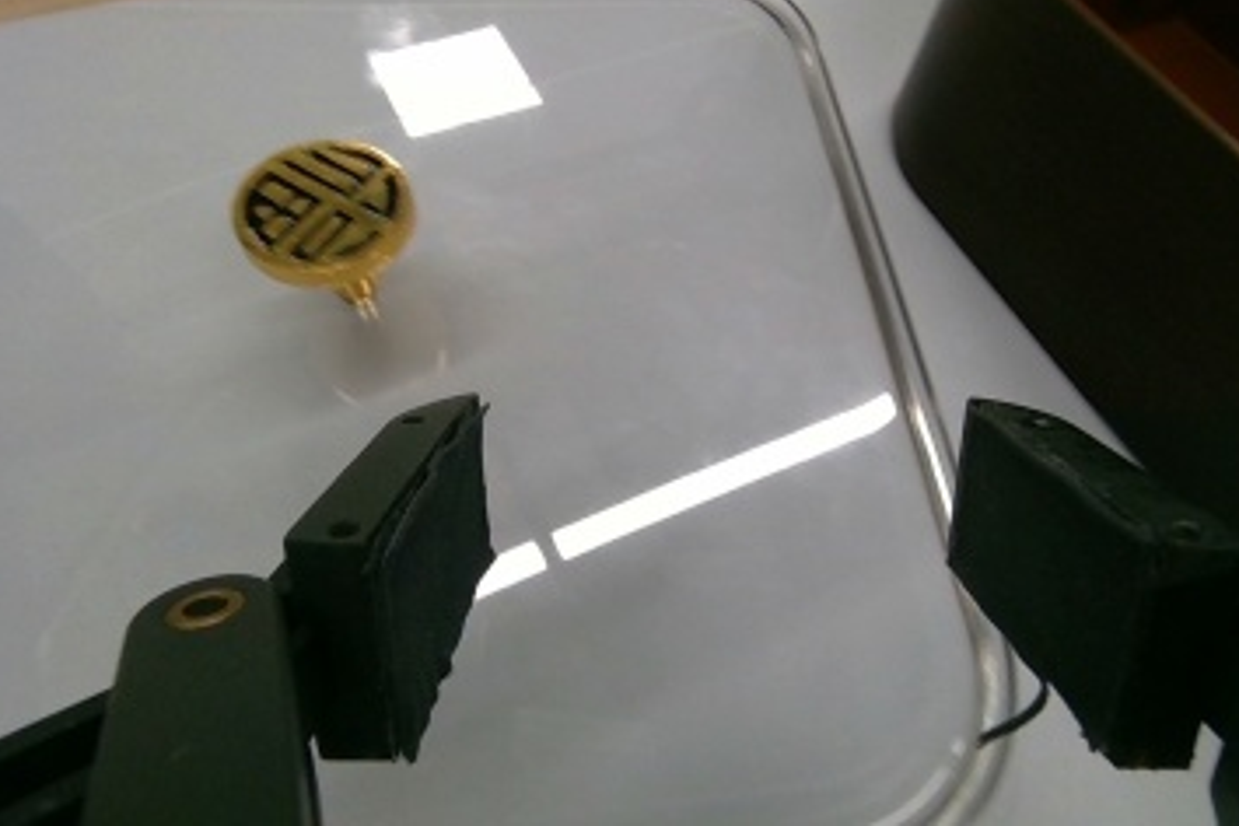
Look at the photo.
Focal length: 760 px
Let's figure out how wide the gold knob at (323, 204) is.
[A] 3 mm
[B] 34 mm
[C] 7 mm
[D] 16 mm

B

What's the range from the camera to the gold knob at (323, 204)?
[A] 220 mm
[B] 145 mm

B

